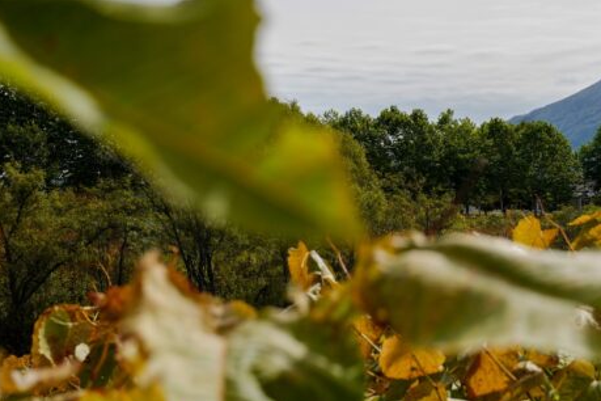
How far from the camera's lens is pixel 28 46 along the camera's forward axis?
1.23 ft

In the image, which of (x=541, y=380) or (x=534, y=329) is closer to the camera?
(x=534, y=329)

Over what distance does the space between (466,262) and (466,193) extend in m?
0.23

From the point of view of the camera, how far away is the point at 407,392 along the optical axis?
151 centimetres

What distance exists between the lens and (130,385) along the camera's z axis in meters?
0.60

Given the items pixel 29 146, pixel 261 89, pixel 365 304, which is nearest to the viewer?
pixel 261 89

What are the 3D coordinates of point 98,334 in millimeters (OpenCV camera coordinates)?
(-226, 153, 1059)

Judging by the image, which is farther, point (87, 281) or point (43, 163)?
point (43, 163)

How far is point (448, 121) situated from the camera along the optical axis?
2311 inches

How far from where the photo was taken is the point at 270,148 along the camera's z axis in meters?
0.35

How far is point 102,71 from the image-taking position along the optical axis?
1.18 ft

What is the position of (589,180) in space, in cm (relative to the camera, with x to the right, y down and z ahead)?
(2315, -159, 6798)

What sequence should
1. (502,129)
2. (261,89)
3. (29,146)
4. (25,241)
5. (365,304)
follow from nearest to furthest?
(261,89) < (365,304) < (25,241) < (29,146) < (502,129)

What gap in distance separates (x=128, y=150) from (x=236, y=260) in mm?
12747

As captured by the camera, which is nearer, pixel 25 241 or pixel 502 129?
pixel 25 241

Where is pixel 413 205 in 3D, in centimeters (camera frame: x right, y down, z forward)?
(202, 9, 1562)

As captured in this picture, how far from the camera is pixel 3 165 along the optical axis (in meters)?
13.9

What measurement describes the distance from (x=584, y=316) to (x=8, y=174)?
1236 centimetres

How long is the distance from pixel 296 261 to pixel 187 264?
10.5 metres

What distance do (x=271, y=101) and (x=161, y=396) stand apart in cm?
21

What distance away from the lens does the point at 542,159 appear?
2338 inches

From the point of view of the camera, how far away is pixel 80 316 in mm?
1415

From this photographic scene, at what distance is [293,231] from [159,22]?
0.34 feet
